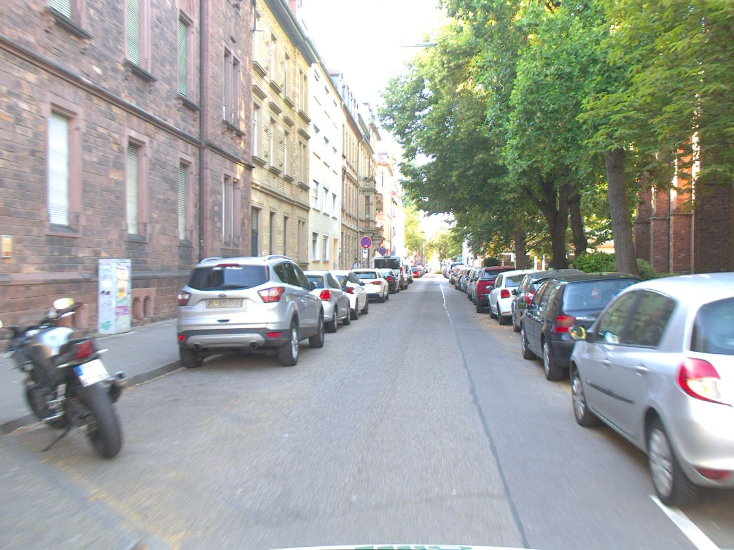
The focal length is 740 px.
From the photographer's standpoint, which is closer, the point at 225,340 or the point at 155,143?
the point at 225,340

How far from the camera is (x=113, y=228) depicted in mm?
15290

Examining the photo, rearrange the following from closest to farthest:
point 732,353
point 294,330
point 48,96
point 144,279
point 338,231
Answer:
point 732,353, point 294,330, point 48,96, point 144,279, point 338,231

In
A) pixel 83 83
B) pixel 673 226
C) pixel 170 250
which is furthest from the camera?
pixel 673 226

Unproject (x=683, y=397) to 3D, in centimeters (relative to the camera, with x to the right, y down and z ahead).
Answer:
(206, 76, 480)

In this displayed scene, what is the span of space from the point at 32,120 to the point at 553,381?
30.1ft

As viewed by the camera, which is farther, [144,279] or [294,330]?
[144,279]

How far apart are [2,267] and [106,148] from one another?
425 centimetres

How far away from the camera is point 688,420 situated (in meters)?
4.74

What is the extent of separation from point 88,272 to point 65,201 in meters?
1.36

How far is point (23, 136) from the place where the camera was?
1199 cm

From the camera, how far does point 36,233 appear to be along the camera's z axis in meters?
12.4

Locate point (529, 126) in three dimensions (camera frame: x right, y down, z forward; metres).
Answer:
(4.20, -3.66, 19.12)

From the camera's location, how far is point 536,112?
18021mm

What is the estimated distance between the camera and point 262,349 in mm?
11713

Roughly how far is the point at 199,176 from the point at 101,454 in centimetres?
1549

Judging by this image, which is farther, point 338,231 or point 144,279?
point 338,231

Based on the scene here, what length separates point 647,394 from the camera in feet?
18.0

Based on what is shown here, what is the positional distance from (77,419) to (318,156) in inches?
1389

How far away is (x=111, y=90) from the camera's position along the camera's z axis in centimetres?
1516

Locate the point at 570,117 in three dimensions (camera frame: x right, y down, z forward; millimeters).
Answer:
(5091, -3769, 18472)

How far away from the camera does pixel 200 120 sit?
20.8m

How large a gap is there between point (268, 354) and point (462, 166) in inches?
899
